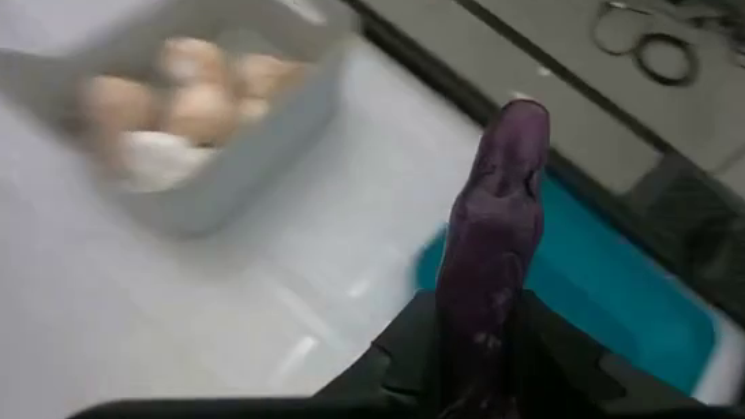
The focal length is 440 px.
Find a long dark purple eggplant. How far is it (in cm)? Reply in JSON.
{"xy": [493, 242], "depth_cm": 9.2}
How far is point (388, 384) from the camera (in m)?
0.062
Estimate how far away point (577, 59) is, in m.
1.605
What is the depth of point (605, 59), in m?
1.637
